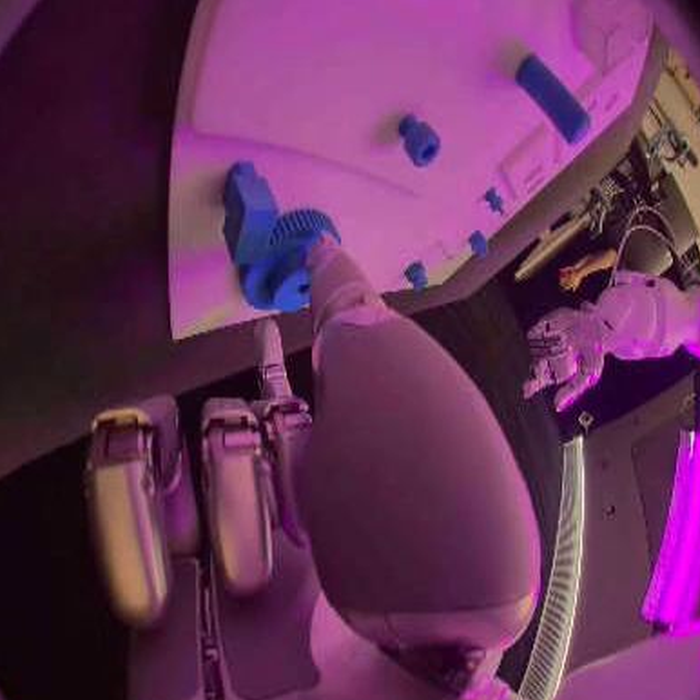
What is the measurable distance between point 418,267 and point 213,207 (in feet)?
0.712

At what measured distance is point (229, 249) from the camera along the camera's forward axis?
83 millimetres

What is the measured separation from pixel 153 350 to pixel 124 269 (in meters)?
0.072

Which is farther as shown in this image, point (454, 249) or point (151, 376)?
point (454, 249)

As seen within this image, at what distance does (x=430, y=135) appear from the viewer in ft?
0.267

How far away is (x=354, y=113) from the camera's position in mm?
76

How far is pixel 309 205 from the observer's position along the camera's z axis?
0.115 metres

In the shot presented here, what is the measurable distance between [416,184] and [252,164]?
9.6 centimetres

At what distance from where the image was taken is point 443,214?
199mm

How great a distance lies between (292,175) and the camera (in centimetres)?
9.4

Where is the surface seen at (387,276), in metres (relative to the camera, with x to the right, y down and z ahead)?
(0.039, -0.062, 0.254)

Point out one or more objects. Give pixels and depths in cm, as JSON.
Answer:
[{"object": "blue gear", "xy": [281, 260], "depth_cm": 11.9}]

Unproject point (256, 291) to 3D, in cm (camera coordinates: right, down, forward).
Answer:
(-5.1, -2.7, 12.7)

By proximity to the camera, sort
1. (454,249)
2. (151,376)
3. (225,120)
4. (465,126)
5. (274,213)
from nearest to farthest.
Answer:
(225,120)
(274,213)
(465,126)
(151,376)
(454,249)

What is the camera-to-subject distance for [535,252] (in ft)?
4.121

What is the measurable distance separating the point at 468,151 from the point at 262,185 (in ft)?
0.433

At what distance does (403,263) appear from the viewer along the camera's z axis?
0.813 ft

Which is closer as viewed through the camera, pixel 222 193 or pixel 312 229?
pixel 222 193
